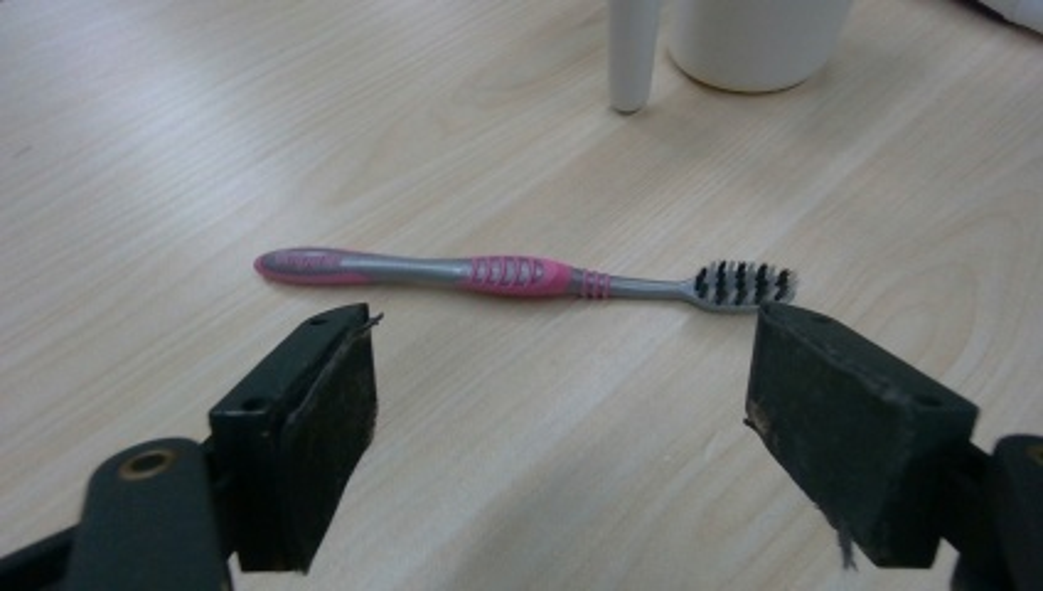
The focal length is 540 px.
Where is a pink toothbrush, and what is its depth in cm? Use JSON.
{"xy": [734, 286], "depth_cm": 16.8}
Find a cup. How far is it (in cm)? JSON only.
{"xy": [751, 45], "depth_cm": 20.7}
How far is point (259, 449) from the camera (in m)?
0.066
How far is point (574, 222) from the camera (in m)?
0.197
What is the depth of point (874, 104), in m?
0.218
